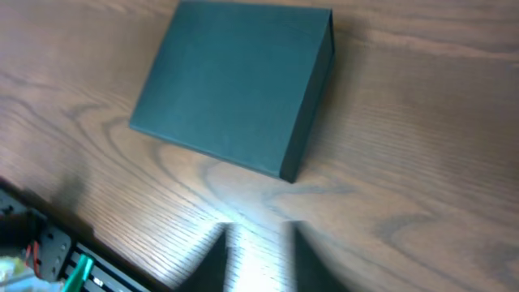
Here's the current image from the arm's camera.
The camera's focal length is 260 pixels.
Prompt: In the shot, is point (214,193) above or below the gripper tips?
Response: above

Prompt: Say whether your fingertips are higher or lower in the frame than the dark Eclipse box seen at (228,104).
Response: lower

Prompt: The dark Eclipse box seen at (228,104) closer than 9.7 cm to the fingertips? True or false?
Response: false

